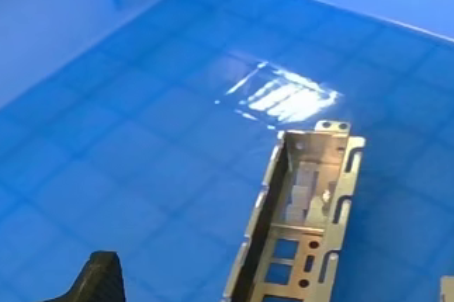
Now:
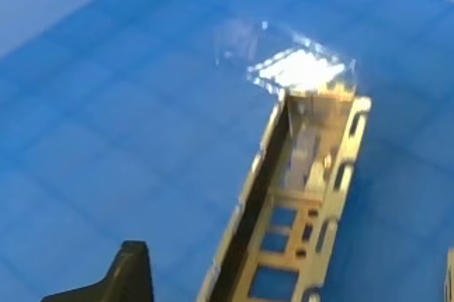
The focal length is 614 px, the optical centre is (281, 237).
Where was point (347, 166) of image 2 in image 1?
[345, 200]
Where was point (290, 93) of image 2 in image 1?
[288, 130]
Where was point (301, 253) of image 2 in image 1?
[304, 283]
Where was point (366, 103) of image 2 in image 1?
[360, 140]
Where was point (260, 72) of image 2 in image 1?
[260, 110]
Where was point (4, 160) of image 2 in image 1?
[18, 200]
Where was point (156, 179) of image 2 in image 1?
[164, 215]
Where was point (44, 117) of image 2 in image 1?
[54, 158]
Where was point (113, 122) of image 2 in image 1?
[120, 162]
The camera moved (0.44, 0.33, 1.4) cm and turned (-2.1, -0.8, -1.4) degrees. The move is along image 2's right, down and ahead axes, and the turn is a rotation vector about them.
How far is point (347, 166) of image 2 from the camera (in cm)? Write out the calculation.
In image 1: (345, 200)
Lens distortion: small
With the camera's turn undone = (345, 200) rotated by (2.1, 0.8, 1.4) degrees = (355, 179)
Parallax in y = 179 - 166 = 13 px
Pixels from centre = 179 - 237 = -58 px
Depth = (focal length · move down - pixels from centre · move ahead) / parallax = (614 · 0.33 - (-58) · 1.4) / 13 = (202.62 - (-81.2)) / 13 = 283.82 / 13 = 21.8 cm
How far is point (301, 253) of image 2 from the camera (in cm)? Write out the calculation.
In image 1: (304, 283)
Lens distortion: small
With the camera's turn undone = (304, 283) rotated by (2.1, 0.8, 1.4) degrees = (312, 261)
Parallax in x = 312 - 301 = 11 px
Pixels from centre = 312 - 281 = 31 px
Depth = (focal length · move right - pixels from centre · move ahead) / parallax = (614 · 0.44 - 31 · 1.4) / 11 = (270.16 - 43.4) / 11 = 226.76 / 11 = 20.6 cm
